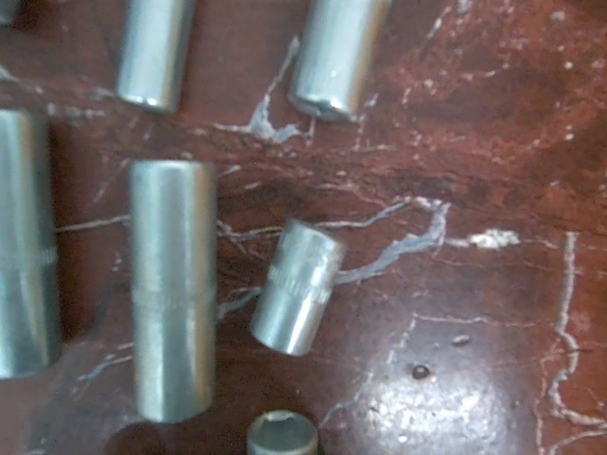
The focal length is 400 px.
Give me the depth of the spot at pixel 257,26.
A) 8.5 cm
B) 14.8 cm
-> A
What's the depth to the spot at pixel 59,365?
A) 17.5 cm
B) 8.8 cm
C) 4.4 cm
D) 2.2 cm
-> B
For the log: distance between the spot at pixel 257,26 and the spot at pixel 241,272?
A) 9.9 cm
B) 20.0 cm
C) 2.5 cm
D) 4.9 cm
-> D
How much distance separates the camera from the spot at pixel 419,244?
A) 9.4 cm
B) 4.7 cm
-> A
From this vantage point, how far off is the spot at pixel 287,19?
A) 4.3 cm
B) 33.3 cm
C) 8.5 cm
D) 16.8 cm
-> C
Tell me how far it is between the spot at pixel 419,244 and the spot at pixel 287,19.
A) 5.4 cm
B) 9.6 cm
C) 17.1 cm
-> A
